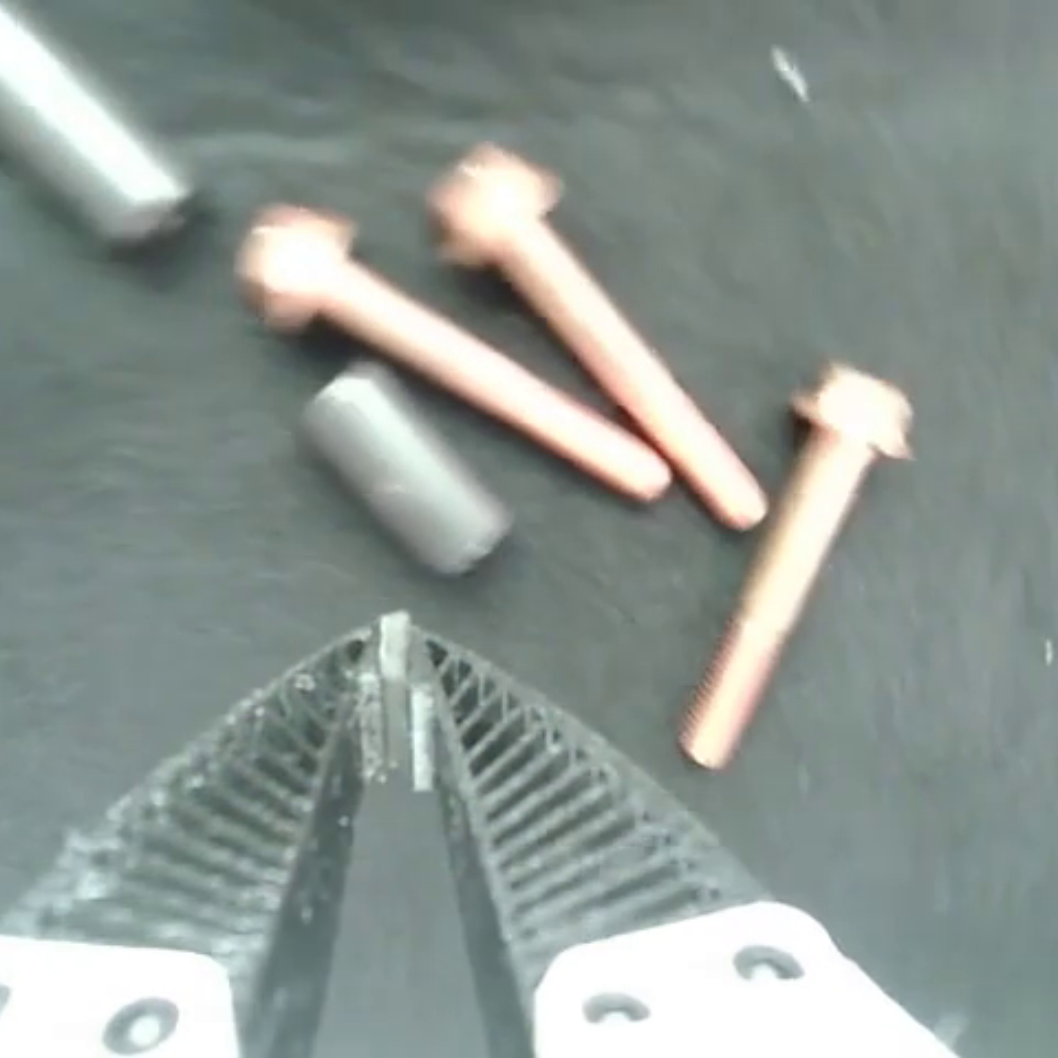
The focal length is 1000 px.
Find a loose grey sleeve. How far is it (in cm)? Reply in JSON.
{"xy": [400, 468], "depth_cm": 15.5}
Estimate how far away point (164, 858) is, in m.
0.087
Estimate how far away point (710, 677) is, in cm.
18.0
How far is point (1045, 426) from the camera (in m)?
0.174
